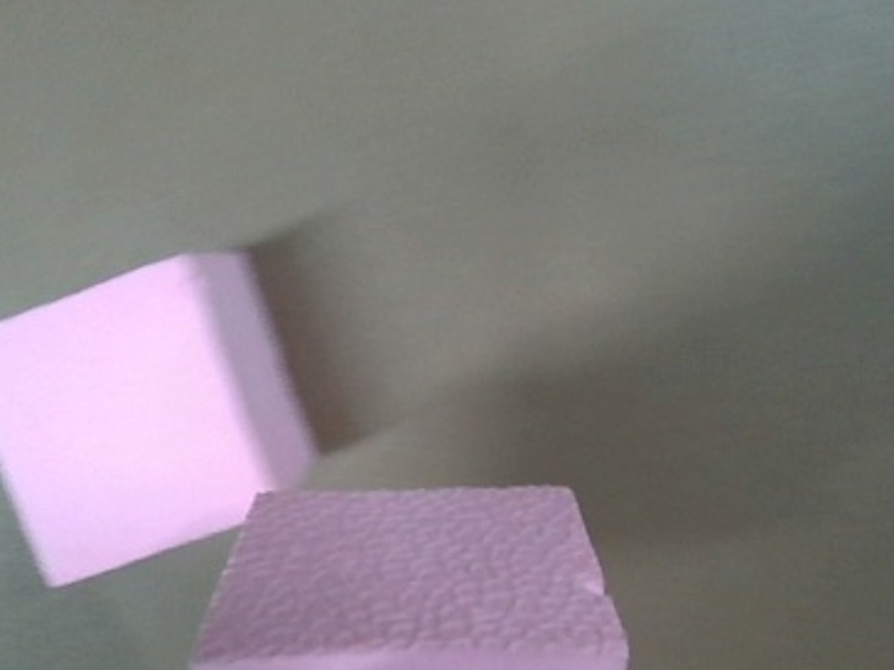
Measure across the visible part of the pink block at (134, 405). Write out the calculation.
True size ≈ 6.2 cm
Edges: (91, 290), (186, 540)
Size in the image = √((186 - 91)² + (540 - 290)²) = 267 px
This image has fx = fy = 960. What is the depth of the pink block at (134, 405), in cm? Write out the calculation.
Depth = focal length · true size / size in the image = 960 · 6.2 / 267 = 22.3 cm
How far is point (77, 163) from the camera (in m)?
0.27
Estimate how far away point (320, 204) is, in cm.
27.0
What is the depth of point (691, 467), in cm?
28.8
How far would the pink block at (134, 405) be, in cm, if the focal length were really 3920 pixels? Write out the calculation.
Depth = focal length · true size / size in the image = 3920 · 6.2 / 267 = 91.0 cm
